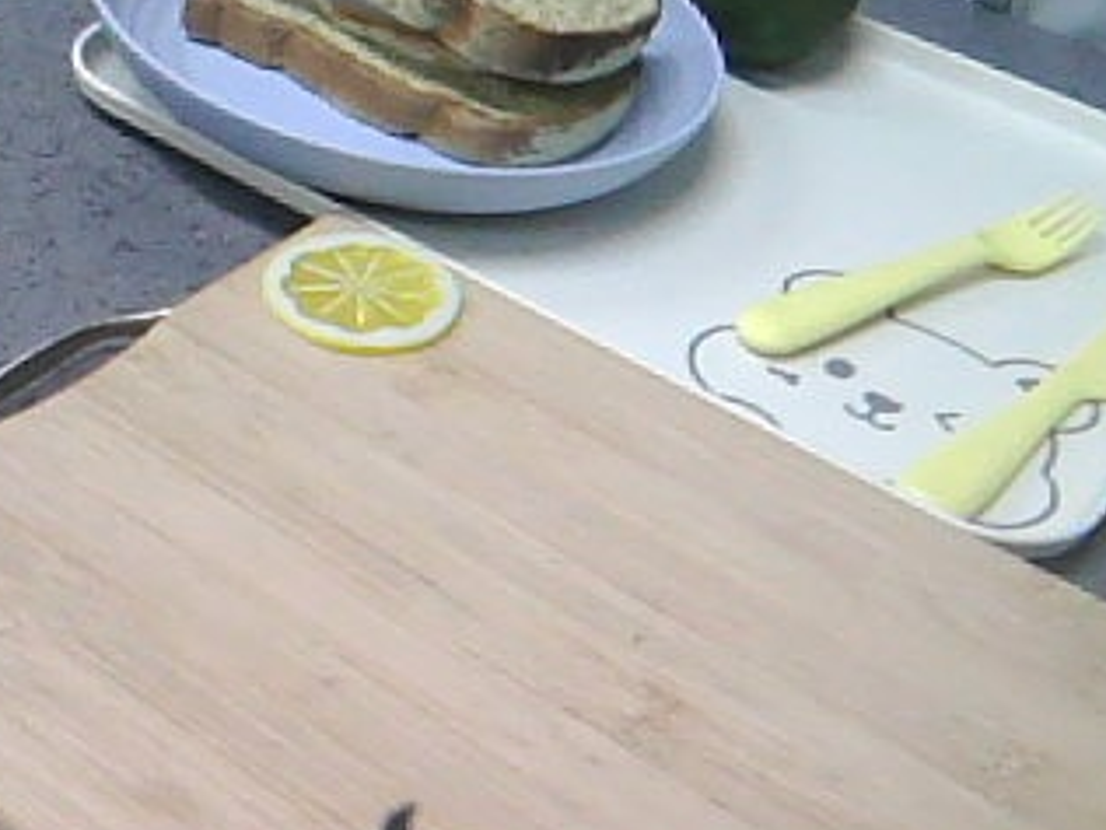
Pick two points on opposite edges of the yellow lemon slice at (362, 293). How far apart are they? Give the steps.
True size ≈ 5.8 cm
Edges: (266, 267), (455, 319)
Size in the image = √((455 − 266)² + (319 − 267)²) = 196 px
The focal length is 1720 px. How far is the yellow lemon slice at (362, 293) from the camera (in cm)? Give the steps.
Depth = focal length × true size ÷ size in the image = 1720 × 5.8 ÷ 196 = 50.9 cm
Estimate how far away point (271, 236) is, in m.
0.557
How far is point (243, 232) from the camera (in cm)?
55.7
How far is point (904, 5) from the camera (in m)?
0.741
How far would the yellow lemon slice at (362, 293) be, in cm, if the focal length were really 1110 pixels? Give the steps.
Depth = focal length × true size ÷ size in the image = 1110 × 5.8 ÷ 196 = 32.8 cm
